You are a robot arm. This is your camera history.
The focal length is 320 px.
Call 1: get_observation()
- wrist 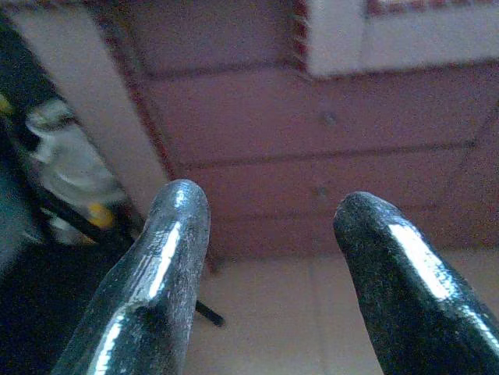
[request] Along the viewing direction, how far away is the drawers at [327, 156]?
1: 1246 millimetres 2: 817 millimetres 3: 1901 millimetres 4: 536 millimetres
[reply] 4
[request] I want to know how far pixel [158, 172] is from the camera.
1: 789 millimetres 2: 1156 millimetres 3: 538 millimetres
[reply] 3
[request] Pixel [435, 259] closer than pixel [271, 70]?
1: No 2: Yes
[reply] 2
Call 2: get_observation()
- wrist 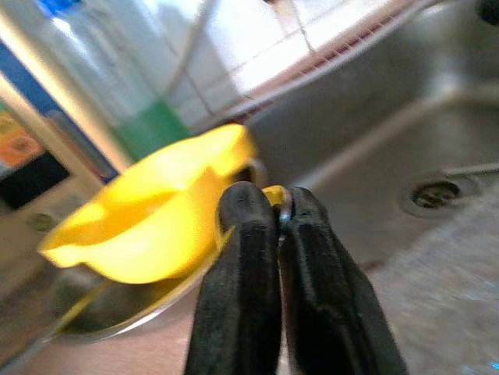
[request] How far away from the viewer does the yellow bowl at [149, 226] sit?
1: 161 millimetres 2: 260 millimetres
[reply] 1
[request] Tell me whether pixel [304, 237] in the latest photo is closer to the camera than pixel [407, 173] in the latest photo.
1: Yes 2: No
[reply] 1
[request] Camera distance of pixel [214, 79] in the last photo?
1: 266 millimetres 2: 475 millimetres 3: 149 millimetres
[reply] 2
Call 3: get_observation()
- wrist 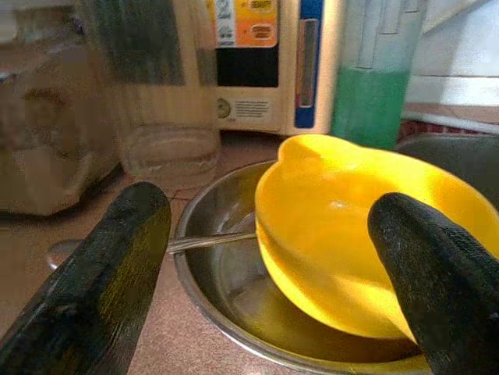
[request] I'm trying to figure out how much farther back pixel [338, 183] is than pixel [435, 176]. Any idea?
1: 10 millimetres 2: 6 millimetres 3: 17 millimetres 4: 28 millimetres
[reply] 4
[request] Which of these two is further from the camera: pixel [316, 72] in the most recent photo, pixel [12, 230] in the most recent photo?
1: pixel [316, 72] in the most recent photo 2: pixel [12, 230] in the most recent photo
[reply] 1
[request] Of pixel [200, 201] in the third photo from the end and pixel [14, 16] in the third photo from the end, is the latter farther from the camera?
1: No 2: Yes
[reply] 2
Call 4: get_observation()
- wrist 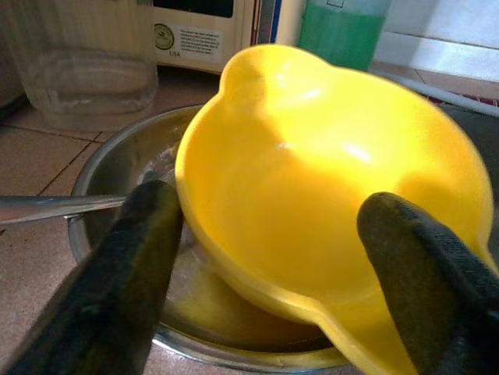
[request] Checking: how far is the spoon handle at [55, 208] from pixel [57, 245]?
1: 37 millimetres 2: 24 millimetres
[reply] 1
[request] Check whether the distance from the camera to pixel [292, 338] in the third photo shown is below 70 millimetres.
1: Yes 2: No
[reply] 2
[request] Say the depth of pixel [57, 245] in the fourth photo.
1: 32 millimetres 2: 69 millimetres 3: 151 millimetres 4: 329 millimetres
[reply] 3
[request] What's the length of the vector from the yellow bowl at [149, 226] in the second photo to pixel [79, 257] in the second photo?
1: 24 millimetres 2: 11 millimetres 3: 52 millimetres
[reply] 3
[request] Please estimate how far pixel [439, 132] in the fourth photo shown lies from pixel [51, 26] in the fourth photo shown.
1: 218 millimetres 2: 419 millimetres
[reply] 1
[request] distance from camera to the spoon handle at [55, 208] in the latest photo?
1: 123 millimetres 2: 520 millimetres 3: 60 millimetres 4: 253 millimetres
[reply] 1
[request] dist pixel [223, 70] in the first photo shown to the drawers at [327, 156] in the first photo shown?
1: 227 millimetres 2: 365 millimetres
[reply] 1
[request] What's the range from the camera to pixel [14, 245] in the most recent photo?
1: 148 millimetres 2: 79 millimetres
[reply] 1
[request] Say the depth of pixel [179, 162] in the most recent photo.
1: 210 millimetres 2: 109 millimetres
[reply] 2
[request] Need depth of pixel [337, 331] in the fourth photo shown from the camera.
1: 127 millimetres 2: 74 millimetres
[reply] 2
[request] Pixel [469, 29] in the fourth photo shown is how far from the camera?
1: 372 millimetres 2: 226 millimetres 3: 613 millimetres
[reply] 1
